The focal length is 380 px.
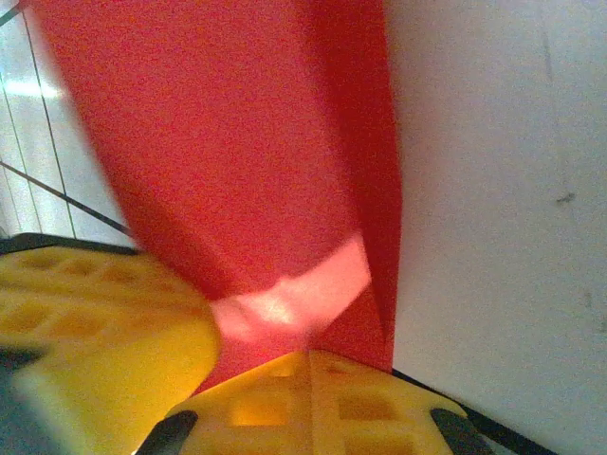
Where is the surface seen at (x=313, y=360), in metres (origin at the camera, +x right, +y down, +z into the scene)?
(0.002, 0.028, 0.081)

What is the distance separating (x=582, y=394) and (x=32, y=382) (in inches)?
3.49

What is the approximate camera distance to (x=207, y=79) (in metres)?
0.083

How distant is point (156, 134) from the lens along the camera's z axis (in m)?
0.106

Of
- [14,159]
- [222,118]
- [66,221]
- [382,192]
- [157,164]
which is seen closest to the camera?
[382,192]

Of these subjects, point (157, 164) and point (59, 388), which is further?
point (157, 164)

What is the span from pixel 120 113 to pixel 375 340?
3.98 inches

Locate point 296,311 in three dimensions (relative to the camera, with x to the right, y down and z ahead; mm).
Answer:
(-2, 19, 89)

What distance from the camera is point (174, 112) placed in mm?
97

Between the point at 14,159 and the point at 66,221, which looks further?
the point at 14,159

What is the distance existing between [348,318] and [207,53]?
0.210ft

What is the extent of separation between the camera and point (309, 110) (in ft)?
0.220

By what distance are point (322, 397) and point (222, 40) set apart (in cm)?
7.2

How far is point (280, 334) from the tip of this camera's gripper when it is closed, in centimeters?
1.2

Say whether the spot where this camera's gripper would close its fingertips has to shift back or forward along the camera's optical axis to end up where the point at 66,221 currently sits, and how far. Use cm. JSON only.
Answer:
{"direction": "forward", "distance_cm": 11.7}

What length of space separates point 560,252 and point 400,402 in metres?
0.037

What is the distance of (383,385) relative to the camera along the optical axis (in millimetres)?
70

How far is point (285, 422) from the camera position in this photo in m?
0.060

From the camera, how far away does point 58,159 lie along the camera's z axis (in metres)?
0.187

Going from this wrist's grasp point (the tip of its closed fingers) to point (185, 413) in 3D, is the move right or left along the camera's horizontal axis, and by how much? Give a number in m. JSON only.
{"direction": "left", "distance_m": 0.022}

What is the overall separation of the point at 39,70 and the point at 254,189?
14.9 centimetres

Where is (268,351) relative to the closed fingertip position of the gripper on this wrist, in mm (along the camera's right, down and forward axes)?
(-11, -2, 9)

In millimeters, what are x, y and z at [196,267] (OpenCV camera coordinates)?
(-31, 11, 110)

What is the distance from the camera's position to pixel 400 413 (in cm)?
6.2

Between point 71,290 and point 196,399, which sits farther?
point 71,290

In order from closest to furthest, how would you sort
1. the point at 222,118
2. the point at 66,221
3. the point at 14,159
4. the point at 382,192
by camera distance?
the point at 382,192, the point at 222,118, the point at 66,221, the point at 14,159

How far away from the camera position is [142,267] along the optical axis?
11.3cm
